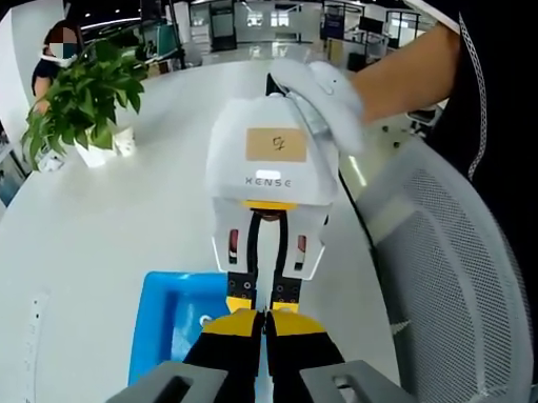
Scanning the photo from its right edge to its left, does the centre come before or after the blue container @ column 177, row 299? Before
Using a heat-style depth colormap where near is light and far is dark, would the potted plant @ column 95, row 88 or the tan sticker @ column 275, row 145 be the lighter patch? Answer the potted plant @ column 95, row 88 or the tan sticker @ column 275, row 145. The tan sticker
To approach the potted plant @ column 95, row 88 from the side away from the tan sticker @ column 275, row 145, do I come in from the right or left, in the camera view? Left
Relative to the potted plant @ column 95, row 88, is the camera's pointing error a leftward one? No
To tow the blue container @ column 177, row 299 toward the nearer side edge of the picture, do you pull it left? Yes
